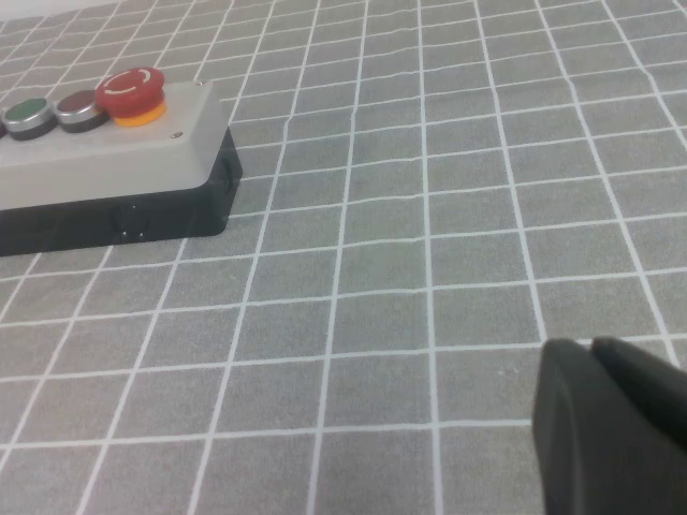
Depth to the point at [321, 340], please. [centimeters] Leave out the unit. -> 31.2
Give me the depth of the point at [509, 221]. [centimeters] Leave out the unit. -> 35.0
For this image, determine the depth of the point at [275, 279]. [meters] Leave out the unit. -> 0.352
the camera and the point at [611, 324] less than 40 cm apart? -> Yep.
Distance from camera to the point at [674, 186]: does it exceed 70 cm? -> Nope.
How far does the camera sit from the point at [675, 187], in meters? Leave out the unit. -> 0.344
